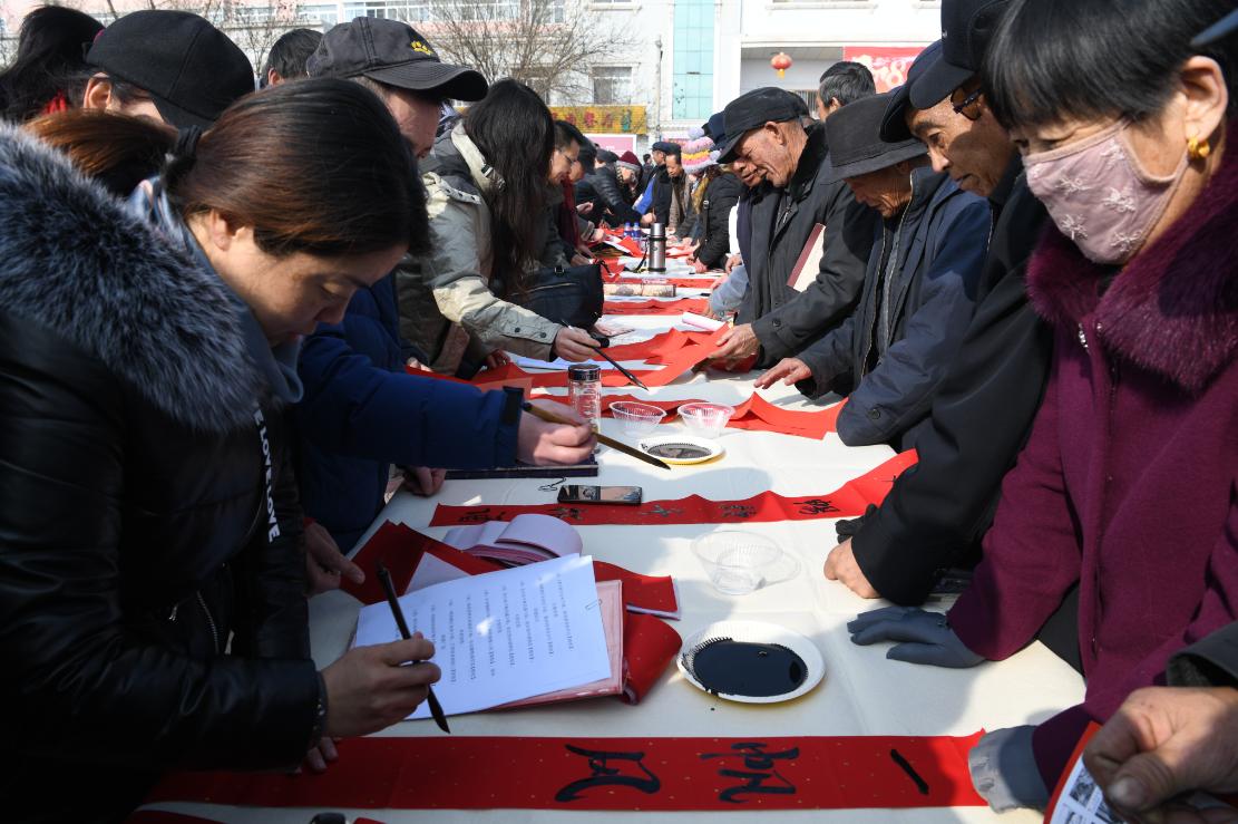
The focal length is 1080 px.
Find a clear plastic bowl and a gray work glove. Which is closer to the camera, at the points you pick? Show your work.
Clear plastic bowl: pixel (737, 560), depth ≈ 128.9 cm
Gray work glove: pixel (914, 637), depth ≈ 109.9 cm
Compare the depths: 109.9 < 128.9
Answer: gray work glove
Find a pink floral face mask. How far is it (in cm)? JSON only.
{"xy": [1102, 193], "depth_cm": 92.6}
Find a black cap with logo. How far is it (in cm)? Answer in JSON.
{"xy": [392, 59], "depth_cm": 175.7}
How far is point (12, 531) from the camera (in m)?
0.720
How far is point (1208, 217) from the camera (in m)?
0.847
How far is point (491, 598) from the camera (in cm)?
114.2
